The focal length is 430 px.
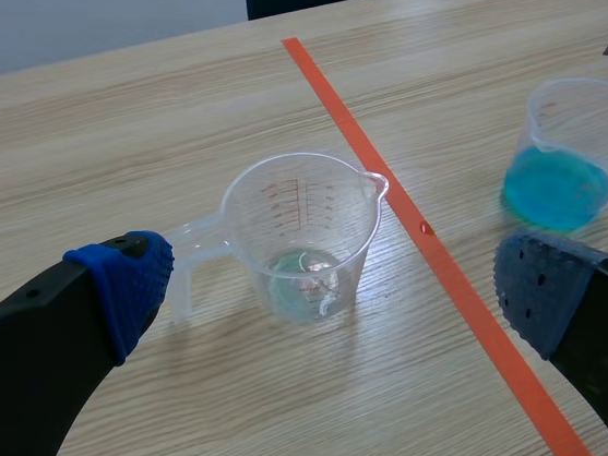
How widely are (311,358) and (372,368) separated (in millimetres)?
41

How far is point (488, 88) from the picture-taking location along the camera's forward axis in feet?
1.488

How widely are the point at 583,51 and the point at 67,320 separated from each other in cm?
59.3

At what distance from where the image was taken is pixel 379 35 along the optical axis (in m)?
0.524

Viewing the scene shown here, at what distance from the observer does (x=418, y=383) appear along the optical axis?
27.4 centimetres

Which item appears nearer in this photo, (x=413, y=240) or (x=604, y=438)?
(x=604, y=438)

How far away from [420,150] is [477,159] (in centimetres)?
5.1

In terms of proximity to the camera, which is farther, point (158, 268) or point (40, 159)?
point (40, 159)

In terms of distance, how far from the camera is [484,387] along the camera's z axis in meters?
0.271

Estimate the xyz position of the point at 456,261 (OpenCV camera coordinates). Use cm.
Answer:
(11.7, 2.5, 32.7)

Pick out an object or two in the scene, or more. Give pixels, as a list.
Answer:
- near-empty clear plastic cup (299, 216)

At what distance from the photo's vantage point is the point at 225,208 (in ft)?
0.838

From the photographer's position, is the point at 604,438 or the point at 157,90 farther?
the point at 157,90

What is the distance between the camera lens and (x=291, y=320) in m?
0.302

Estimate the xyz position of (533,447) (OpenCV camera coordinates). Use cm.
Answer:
(13.5, 12.9, 25.0)

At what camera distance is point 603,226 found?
342mm

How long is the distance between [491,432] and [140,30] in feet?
3.700

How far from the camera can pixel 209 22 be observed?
1.207 metres
